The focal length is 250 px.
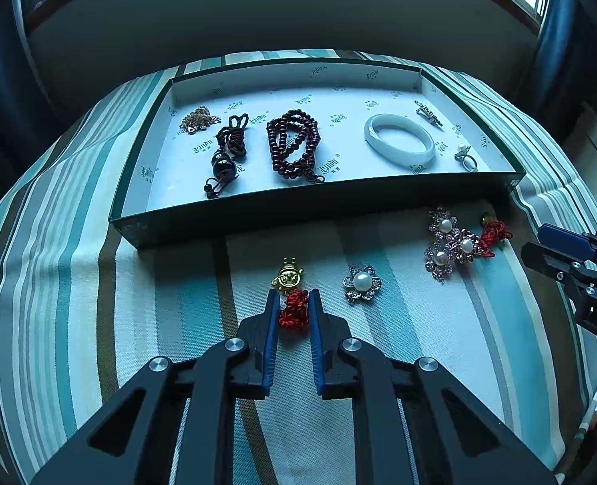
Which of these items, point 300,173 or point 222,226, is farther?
point 300,173

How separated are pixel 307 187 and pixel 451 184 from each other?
4.09 inches

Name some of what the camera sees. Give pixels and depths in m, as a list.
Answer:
- striped tablecloth [434,339]: 0.118 m
- green tray [314,206]: 0.138 m

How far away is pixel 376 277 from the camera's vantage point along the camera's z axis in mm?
137

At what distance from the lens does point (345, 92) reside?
9.74 inches

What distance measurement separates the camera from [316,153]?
7.34 inches

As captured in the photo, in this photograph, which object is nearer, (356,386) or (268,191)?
(356,386)

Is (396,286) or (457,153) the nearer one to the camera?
(396,286)

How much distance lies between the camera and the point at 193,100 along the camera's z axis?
23.3 cm

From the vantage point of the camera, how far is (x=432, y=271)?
0.139m

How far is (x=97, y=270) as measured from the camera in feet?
0.426

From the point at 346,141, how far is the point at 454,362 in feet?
0.609

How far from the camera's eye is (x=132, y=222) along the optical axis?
0.113m

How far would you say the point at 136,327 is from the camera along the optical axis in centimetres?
11.5

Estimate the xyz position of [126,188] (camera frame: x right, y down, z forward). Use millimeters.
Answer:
(-113, -35, 130)

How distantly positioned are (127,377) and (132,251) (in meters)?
0.082

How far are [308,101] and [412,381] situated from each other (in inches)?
10.11

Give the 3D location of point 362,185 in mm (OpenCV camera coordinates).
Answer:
(35, -31, 128)
